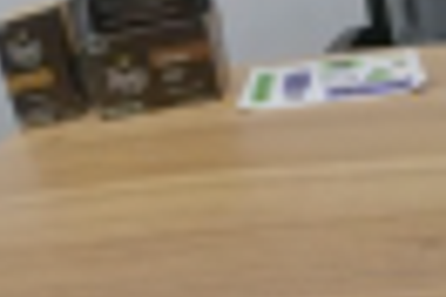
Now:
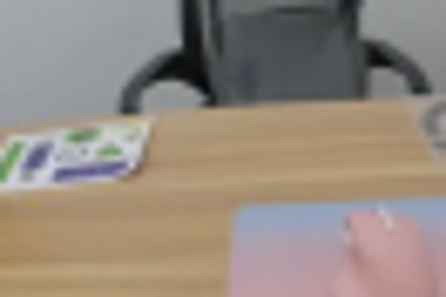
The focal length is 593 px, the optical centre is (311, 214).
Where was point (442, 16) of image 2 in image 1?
out of view
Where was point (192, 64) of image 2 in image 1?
[384, 37]
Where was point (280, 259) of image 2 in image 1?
out of view
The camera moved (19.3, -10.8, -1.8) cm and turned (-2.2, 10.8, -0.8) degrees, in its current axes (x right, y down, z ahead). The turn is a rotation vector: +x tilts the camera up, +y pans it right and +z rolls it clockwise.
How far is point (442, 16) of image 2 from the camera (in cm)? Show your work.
Match in image 1: out of view, so can't triangulate
Depth ≈ 180.2 cm
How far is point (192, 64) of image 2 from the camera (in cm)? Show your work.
Match in image 1: (384, 37)
Lens distortion: too large to triangulate
Depth ≈ 134.3 cm
